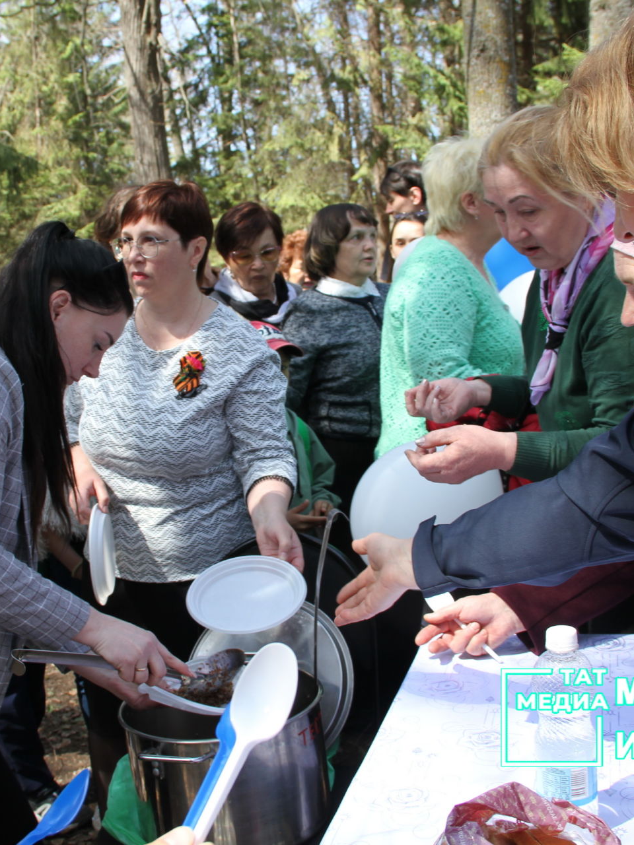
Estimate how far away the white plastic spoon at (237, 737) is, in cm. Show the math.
Edge pixels: (284, 644), (199, 842)
Actual size across the view ≈ 33.2 cm
Size in pixels = sqrt((284 - 199)^2 + (842 - 644)^2) = 215 px
Focal length ≈ 860 px
Depth = focal length * actual size / size in pixels = 860 * 33.2 / 215 = 132.8 cm
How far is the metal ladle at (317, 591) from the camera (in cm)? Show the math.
Edge pixels: (341, 511), (312, 672)
Actual size across the view ≈ 32.5 cm
Size in pixels = sqrt((341 - 312)^2 + (672 - 511)^2) = 164 px
Depth = focal length * actual size / size in pixels = 860 * 32.5 / 164 = 170.4 cm
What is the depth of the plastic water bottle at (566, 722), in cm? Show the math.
Edge pixels: (566, 625), (565, 800)
Actual size across the view ≈ 25.4 cm
Size in pixels = sqrt((566 - 565)^2 + (800 - 625)^2) = 175 px
Depth = focal length * actual size / size in pixels = 860 * 25.4 / 175 = 124.8 cm
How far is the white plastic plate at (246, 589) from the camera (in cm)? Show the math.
Edge pixels: (186, 597), (306, 591)
Actual size across the view ≈ 27.5 cm
Size in pixels = sqrt((306 - 186)^2 + (597 - 591)^2) = 120 px
Depth = focal length * actual size / size in pixels = 860 * 27.5 / 120 = 197.1 cm
